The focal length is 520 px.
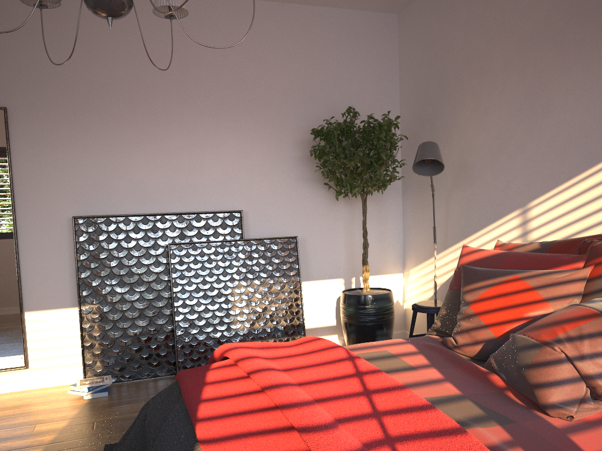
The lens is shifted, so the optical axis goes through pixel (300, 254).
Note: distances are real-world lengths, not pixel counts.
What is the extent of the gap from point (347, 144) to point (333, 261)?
3.39 ft

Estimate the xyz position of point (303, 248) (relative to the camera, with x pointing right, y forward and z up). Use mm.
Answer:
(17, 4422, 51)

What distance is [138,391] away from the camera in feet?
11.9

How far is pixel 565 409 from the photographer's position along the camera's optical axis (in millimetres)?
1632

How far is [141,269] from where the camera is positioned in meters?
3.89

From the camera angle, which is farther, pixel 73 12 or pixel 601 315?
pixel 73 12

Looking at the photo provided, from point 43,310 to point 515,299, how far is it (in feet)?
10.4

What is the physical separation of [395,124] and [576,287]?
200cm

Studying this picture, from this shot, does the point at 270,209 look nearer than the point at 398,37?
Yes

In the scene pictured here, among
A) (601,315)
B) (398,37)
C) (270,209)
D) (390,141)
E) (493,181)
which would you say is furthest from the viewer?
(398,37)

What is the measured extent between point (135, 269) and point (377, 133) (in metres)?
2.07

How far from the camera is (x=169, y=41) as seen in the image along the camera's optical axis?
3963mm

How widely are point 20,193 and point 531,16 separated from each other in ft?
11.7

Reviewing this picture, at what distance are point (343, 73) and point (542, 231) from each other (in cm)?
220

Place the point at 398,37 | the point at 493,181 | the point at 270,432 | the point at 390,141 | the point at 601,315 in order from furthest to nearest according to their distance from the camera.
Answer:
the point at 398,37 > the point at 390,141 > the point at 493,181 > the point at 601,315 > the point at 270,432

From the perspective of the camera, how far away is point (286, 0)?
13.7ft

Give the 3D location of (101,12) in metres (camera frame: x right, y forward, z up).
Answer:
(-0.71, 1.85, 0.86)

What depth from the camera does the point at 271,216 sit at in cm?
431

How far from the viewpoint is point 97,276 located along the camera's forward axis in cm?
380

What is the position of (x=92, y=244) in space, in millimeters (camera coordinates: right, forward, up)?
(-1519, 3784, 69)

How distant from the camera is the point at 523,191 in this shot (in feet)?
10.8

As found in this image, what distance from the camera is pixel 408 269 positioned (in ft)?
15.4
